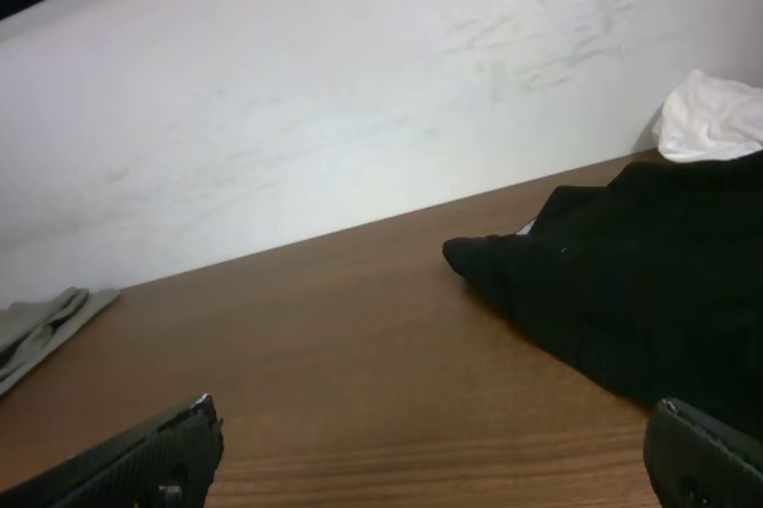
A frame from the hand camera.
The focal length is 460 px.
Input: Which direction, left or right, aligns the end effector with the black garment at <721, 268>? Tell me briefly.
Output: Horizontally, the black garment at <721, 268> is offset from the gripper to the right.
Input: What's the distance to the black garment at <721, 268> from the camera position in cm? No need to be exact. Tell me briefly.
Output: Relative to the camera, the black garment at <721, 268> sits at a depth of 34 cm.
